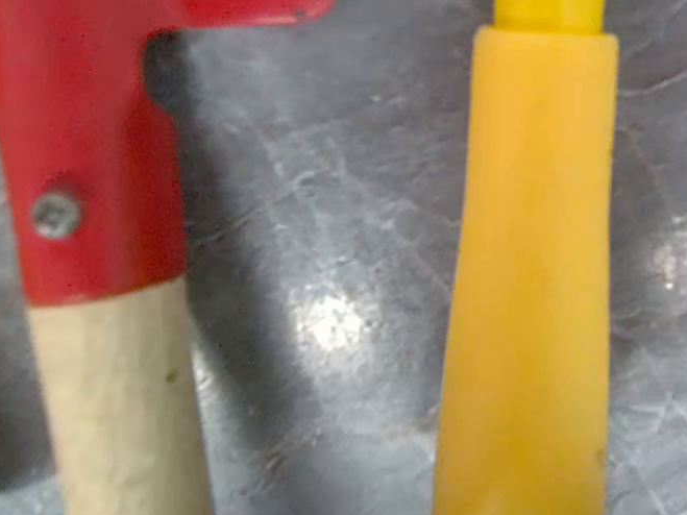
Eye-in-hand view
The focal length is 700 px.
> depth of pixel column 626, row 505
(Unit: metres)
0.12
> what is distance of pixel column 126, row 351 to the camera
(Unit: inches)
4
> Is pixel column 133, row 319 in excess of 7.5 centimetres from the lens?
yes
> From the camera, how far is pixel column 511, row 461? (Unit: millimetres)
82
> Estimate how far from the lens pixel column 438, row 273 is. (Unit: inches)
4
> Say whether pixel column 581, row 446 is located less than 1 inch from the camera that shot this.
no
